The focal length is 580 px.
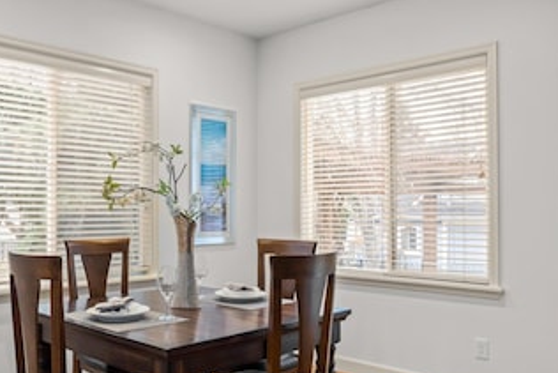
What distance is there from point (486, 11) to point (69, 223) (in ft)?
9.92

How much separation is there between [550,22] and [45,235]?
3345 mm

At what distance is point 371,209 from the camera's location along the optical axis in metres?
4.46

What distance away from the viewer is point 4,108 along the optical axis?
135 inches

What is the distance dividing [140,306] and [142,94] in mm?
2099

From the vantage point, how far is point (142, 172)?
4241 mm

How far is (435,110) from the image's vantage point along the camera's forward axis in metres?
4.15

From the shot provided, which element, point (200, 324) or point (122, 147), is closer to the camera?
point (200, 324)

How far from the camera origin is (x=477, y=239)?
12.9ft

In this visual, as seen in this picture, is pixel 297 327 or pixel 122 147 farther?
pixel 122 147

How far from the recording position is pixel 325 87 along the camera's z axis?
4.70m

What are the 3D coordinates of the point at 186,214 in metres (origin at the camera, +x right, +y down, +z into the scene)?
(-0.46, 0.14, 2.79)

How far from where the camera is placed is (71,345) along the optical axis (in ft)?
8.01

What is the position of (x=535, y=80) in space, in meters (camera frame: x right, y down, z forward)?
(1.52, -0.63, 3.70)

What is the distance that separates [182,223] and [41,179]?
137cm

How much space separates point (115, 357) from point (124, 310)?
34 centimetres

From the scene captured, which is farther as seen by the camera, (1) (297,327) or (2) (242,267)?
(2) (242,267)

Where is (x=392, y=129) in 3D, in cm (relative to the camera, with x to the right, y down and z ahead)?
(80, -40, 434)

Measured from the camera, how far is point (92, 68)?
12.8 ft

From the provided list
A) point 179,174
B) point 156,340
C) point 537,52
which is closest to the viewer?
point 156,340

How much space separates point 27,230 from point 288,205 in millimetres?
2183

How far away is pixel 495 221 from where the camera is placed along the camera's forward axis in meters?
3.83

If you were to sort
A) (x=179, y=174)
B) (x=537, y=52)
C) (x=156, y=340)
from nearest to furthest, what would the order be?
(x=156, y=340) < (x=537, y=52) < (x=179, y=174)
